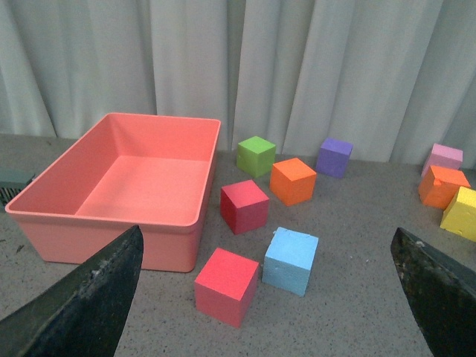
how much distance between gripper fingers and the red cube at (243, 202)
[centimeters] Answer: That's about 36.9 cm.
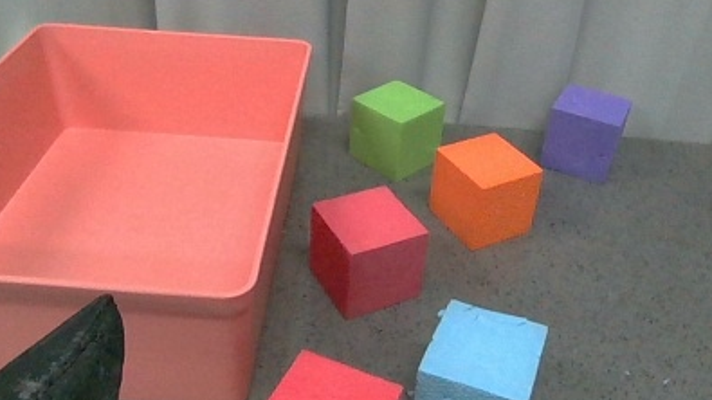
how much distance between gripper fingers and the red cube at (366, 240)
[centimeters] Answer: That's about 37.0 cm.
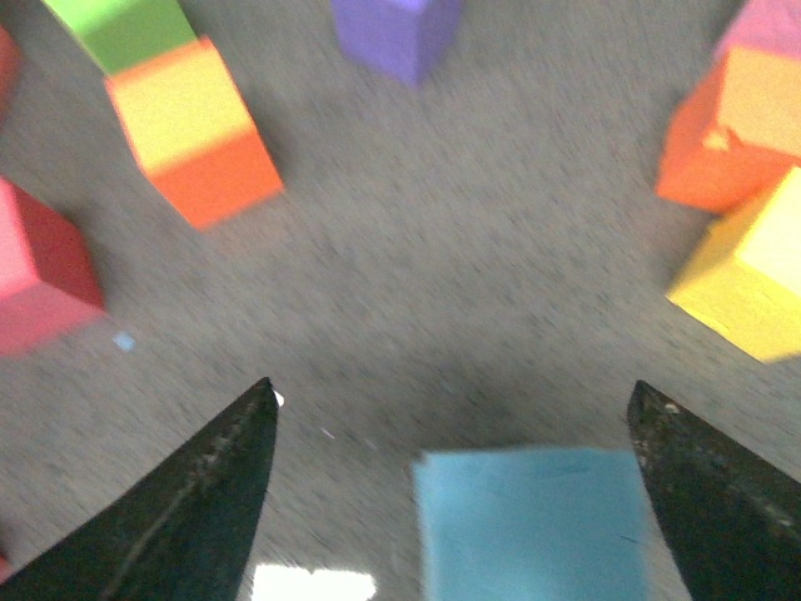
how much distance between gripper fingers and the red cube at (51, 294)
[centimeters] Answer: That's about 22.9 cm.
